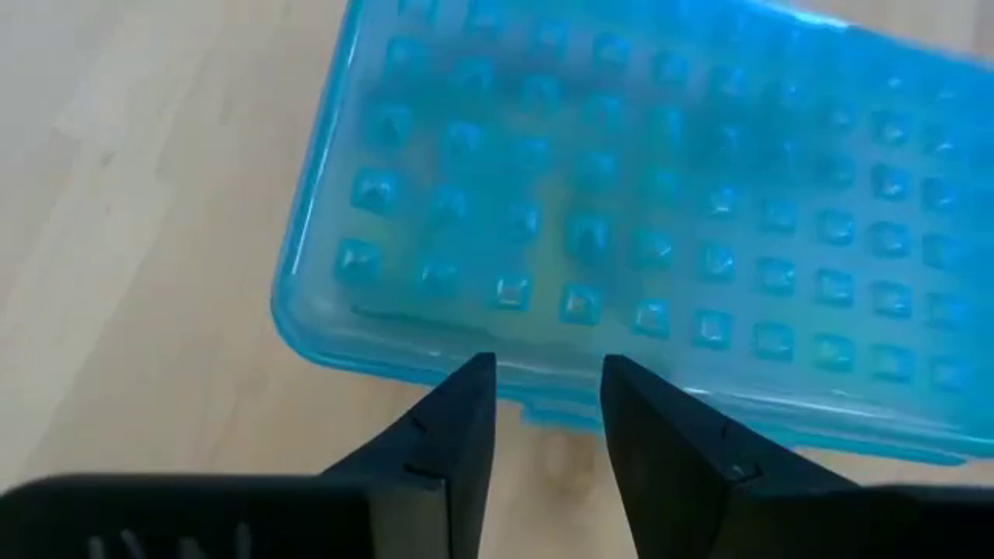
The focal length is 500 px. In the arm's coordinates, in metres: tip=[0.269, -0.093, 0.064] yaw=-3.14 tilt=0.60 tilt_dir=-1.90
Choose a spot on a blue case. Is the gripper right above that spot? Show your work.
Blue case: at (653, 218)
Spot straight below the gripper: (521, 375)
Gap right in the picture ≈ 0.038 m
Gap up in the picture ≈ 0.045 m
Picture right, in the arm's axes = (cos(yaw), sin(yaw)) = (cos(-3.14), sin(-3.14)) = (-1.000, -0.002)
Picture up, in the arm's axes = (-sin(yaw), cos(yaw)) = (0.002, -1.000)
Move = gap right · picture right + gap up · picture up = 0.038 · (-1.000, -0.002) + 0.045 · (0.002, -1.000) = (-0.038, -0.045) m
Target = tip + move = (0.269, -0.093) + (-0.038, -0.045) = (0.231, -0.138) m
Length of the move = √((-0.038)² + (-0.045)²) = 0.059 m
Lined up (within 0.02 m)? 0.059 ≥ 0.02, so no
